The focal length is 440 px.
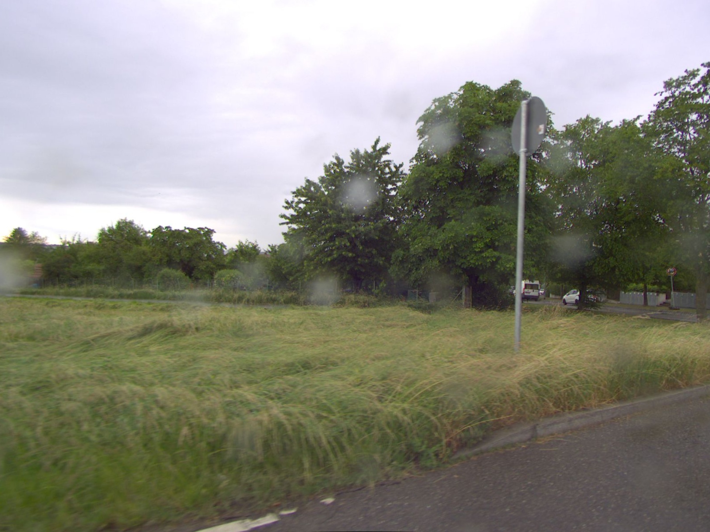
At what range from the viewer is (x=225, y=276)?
36.0m

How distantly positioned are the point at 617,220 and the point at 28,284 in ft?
151

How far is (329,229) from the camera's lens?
22.8 m

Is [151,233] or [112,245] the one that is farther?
[112,245]

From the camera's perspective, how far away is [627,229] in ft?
72.2

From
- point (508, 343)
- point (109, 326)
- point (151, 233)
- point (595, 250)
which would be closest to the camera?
point (508, 343)

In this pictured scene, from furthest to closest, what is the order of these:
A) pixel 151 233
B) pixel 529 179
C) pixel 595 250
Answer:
pixel 151 233 > pixel 595 250 > pixel 529 179

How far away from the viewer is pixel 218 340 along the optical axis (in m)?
8.24

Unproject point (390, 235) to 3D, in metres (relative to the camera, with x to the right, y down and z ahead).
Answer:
(2.02, -1.66, 24.57)

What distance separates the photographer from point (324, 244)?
75.5 ft

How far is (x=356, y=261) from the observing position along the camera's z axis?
24041 millimetres

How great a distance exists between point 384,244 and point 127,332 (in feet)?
55.1

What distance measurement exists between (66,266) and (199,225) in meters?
12.9

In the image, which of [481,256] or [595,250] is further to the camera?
[595,250]

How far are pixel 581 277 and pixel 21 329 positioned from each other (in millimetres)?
25254

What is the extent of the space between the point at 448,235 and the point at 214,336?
12.3 meters

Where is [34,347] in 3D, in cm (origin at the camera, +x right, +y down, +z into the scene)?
(-533, 131, 743)

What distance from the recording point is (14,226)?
176ft

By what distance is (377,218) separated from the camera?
2495 centimetres

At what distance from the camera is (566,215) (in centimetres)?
2523

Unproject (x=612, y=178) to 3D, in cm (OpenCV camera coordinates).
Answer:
(1063, -348, 1779)

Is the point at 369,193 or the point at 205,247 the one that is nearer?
the point at 369,193

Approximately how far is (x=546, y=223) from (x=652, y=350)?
686 inches
